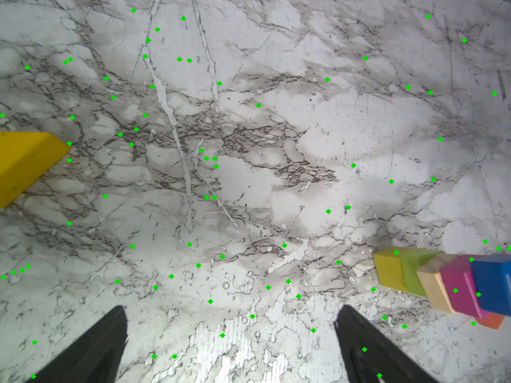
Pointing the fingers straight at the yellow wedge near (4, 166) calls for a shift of 13 cm to the left and 4 cm up.
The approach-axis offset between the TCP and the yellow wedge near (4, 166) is 6 cm.
